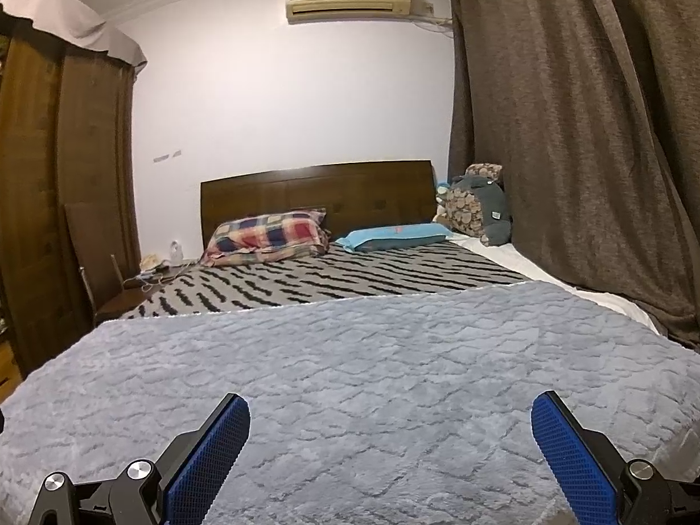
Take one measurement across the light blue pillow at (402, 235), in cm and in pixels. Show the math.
Physical span ≈ 60.8 cm
Edges: (336, 243), (449, 231)
Span in the image = √((449 − 336)² + (243 − 231)²) = 114 px
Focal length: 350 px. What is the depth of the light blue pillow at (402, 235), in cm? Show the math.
Distance from the camera = focal length × physical span / span in the image = 350 × 60.8 / 114 = 186.7 cm
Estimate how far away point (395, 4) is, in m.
1.64
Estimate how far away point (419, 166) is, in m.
2.08
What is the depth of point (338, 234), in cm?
203.9
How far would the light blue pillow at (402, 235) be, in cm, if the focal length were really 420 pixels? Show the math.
Distance from the camera = focal length × physical span / span in the image = 420 × 60.8 / 114 = 224.0 cm
